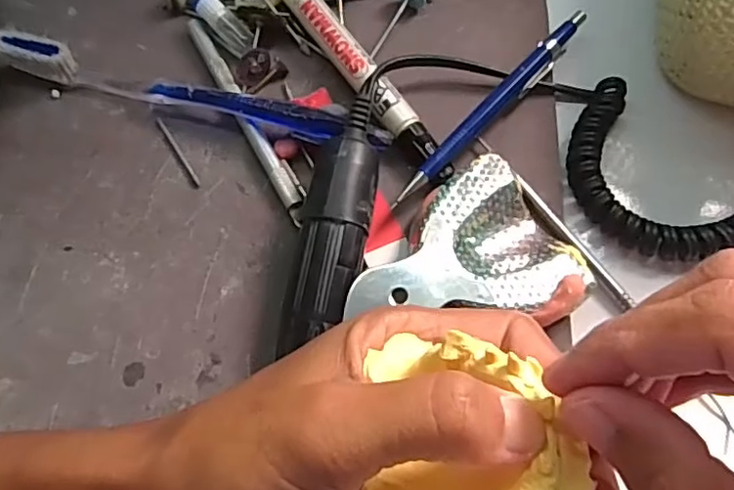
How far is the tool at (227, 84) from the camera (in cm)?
28.1
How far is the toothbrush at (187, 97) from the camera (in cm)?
27.6
